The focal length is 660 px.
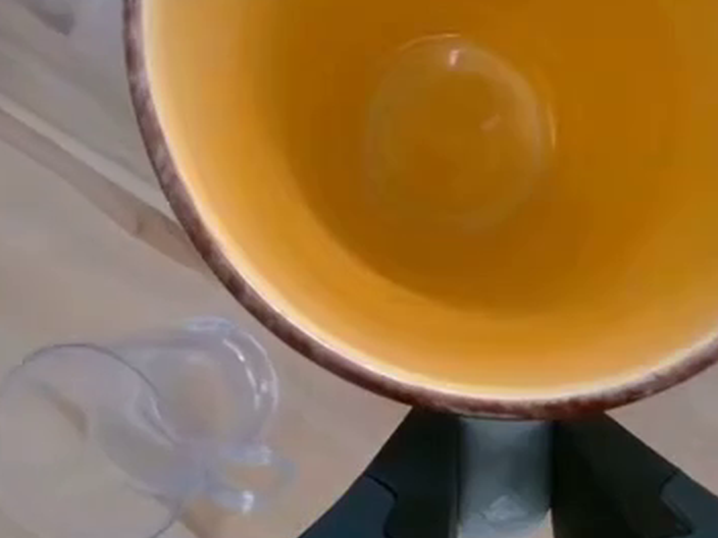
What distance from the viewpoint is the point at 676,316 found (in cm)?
7.4

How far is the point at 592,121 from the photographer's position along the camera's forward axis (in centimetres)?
12.5

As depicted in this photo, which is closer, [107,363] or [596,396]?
[596,396]

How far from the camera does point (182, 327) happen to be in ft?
1.02

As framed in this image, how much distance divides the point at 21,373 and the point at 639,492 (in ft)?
1.08

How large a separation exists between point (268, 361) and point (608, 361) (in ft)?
0.80

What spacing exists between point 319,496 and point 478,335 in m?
0.23

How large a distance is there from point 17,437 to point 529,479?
31.7 centimetres

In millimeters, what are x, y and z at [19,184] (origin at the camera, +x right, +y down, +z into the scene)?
(-155, -38, 328)

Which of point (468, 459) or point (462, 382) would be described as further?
point (468, 459)

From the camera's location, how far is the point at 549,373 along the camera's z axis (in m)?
0.07

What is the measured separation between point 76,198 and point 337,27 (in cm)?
23.4

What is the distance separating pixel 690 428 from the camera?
25.5 centimetres

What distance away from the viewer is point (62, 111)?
319 mm

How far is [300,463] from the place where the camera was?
0.985 ft

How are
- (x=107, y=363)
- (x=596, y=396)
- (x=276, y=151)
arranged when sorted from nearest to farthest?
(x=596, y=396)
(x=276, y=151)
(x=107, y=363)

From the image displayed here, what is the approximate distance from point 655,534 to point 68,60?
0.32m

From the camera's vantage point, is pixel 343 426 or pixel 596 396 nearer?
pixel 596 396

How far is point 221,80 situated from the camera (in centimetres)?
9.0

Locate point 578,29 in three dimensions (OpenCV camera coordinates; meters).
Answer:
(0.041, -0.045, 0.122)

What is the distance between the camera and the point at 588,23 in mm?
119

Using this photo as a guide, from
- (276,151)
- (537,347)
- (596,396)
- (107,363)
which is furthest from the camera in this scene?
(107,363)

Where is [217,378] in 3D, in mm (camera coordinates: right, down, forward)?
(-63, 50, 308)
